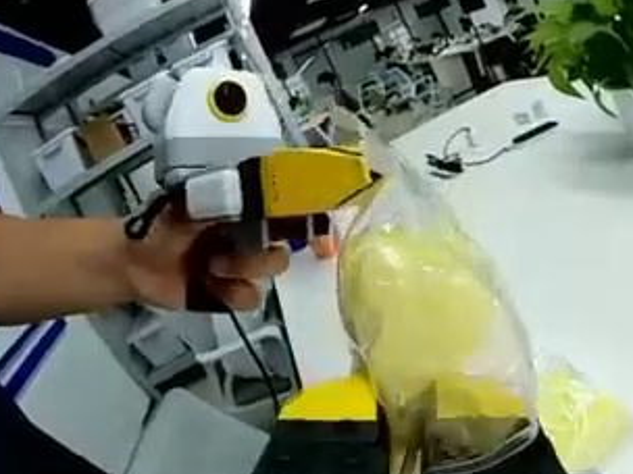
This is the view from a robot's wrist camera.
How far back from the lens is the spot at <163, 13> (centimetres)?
about 183.2 centimetres
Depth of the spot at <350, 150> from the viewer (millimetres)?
about 158 millimetres
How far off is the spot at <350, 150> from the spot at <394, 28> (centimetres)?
about 597.7 centimetres
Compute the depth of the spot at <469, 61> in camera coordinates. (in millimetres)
about 4979 millimetres
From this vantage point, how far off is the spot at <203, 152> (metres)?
about 0.242 metres
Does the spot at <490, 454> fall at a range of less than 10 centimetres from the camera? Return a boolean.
true
